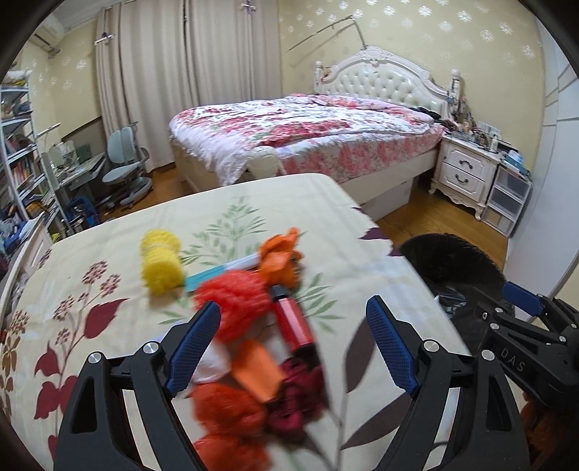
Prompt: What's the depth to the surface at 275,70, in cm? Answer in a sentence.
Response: The picture puts the surface at 275,70 at a depth of 249.2 cm.

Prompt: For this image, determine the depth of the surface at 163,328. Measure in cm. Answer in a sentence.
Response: From the lens, the surface at 163,328 is about 18.5 cm away.

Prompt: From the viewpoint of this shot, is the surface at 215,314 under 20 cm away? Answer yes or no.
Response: yes

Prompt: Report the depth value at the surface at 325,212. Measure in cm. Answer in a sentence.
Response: The picture puts the surface at 325,212 at a depth of 33.2 cm.

